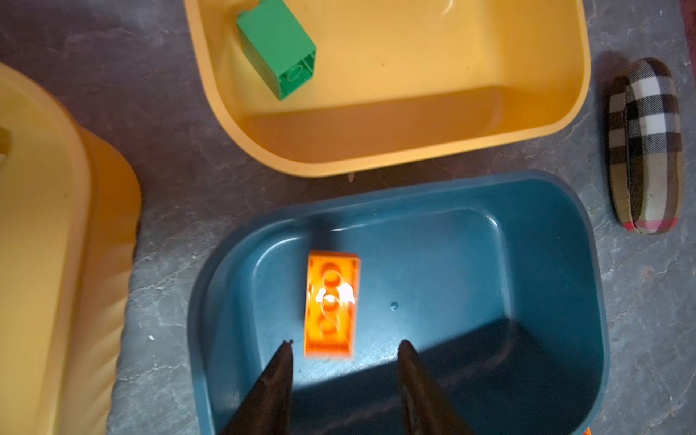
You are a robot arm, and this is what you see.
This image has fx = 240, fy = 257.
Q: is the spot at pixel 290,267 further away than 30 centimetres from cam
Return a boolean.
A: false
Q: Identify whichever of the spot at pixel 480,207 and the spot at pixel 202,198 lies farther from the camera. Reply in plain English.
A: Looking at the spot at pixel 480,207 and the spot at pixel 202,198, the one further back is the spot at pixel 480,207.
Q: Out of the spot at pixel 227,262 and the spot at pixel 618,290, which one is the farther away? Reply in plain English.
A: Of the spot at pixel 227,262 and the spot at pixel 618,290, the camera is farther from the spot at pixel 618,290.
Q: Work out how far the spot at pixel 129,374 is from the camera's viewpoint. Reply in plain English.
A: From the lens, the spot at pixel 129,374 is about 15.6 centimetres away.
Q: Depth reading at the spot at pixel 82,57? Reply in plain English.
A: The estimated depth of the spot at pixel 82,57 from the camera is 15.4 centimetres.
